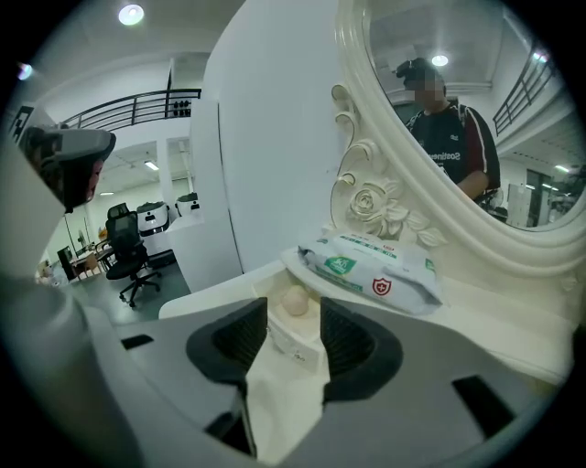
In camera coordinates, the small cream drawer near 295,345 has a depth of 12.9 centimeters.
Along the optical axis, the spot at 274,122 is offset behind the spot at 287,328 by 26.3 centimeters.
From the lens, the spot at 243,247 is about 117.0 centimeters away.
